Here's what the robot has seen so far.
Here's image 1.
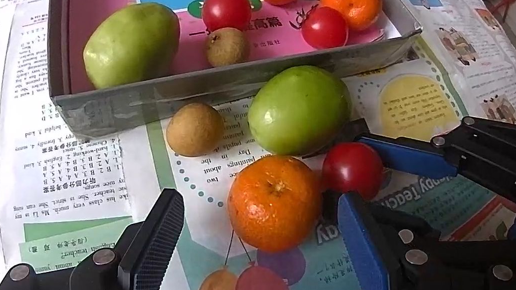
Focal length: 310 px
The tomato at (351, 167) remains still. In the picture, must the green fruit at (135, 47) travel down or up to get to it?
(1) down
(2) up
(1)
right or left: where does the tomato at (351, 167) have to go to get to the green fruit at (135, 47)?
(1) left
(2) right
(1)
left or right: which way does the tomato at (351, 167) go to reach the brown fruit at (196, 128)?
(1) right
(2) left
(2)
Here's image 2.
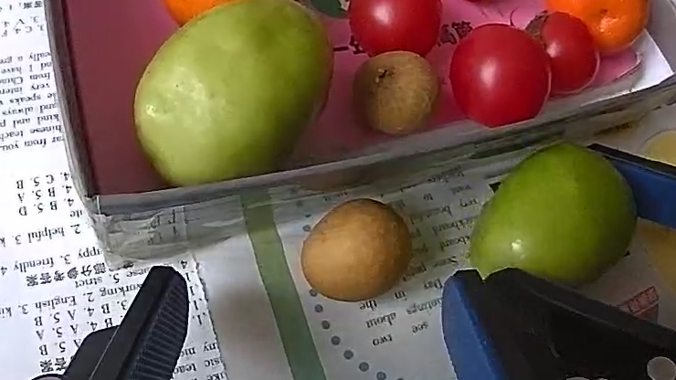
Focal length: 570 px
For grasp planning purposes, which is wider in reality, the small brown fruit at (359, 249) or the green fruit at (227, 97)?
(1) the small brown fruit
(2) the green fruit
(2)
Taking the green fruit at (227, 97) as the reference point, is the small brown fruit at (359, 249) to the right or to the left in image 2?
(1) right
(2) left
(1)
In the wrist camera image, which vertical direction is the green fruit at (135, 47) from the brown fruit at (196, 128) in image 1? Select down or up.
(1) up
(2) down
(1)
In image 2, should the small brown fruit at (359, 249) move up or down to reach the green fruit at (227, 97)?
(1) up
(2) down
(1)
